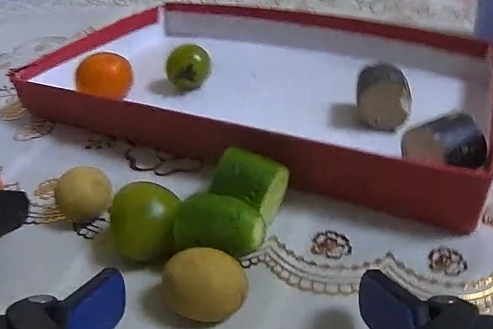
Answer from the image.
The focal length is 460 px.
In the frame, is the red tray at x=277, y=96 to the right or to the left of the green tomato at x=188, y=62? right
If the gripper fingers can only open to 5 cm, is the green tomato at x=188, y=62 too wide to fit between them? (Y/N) N
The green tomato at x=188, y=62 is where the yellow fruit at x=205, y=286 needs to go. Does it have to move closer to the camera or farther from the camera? farther
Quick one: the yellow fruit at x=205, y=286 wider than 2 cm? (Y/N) Y
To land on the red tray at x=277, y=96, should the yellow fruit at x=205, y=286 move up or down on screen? up
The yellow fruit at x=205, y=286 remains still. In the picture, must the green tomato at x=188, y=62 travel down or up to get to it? down
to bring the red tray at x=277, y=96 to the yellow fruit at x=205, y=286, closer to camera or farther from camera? closer
